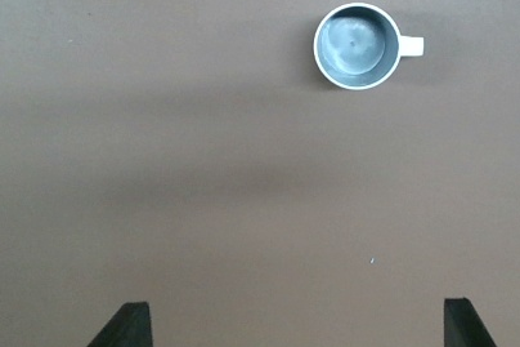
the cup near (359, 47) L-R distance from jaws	right 1.8 inches
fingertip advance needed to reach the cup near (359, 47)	15.9 inches
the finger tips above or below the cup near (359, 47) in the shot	below
